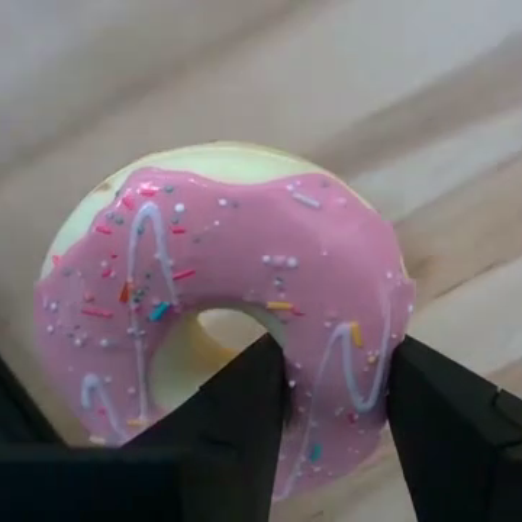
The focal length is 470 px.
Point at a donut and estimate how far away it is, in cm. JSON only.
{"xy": [222, 225], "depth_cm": 8.2}
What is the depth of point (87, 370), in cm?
8.9
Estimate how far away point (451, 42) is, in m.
0.19
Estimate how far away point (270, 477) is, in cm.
8.2
